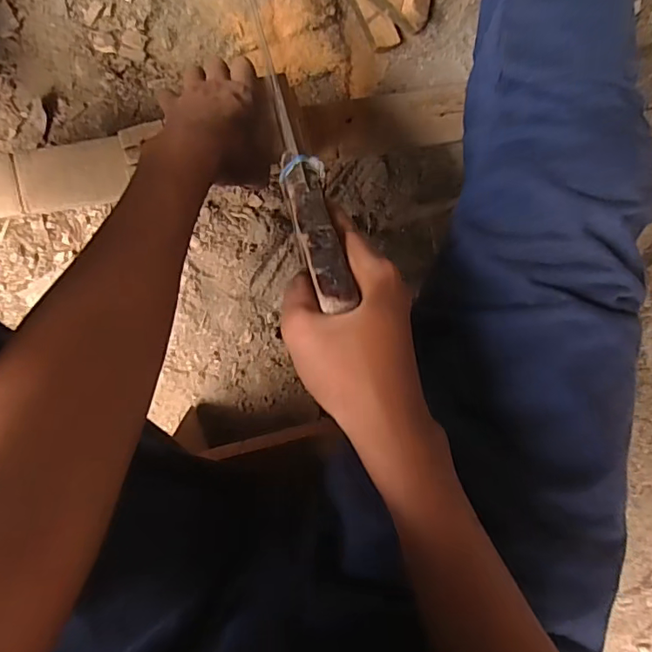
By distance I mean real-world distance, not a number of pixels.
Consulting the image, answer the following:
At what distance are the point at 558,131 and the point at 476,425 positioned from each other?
7.91 inches

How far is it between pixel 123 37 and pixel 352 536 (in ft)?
1.58

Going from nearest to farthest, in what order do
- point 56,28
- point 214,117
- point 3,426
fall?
1. point 3,426
2. point 214,117
3. point 56,28

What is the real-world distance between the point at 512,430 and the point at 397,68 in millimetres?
390

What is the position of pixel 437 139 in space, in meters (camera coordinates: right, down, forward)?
(0.112, -0.188, 0.512)

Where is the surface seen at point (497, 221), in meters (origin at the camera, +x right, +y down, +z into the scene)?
(0.113, -0.069, 0.338)

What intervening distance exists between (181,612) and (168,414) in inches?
11.08

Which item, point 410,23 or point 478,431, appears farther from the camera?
point 410,23

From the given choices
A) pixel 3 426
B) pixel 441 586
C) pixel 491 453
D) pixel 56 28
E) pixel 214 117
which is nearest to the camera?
pixel 3 426

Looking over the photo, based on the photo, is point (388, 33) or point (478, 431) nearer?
point (478, 431)

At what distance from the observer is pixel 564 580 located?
1.018 ft

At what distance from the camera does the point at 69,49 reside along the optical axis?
1.586ft

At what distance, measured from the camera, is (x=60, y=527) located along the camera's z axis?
0.18 meters

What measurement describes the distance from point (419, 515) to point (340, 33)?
18.40 inches

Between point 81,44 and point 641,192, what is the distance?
0.49m

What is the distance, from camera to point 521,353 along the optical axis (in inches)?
12.17

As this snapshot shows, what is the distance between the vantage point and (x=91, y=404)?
205 millimetres

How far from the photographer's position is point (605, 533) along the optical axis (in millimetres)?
338

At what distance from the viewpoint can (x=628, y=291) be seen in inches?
13.04

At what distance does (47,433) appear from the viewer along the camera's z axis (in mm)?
185

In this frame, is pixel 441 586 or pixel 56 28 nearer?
pixel 441 586

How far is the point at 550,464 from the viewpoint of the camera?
30.6cm

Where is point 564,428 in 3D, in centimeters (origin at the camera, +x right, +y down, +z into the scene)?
(14.1, 6.0, 30.9)
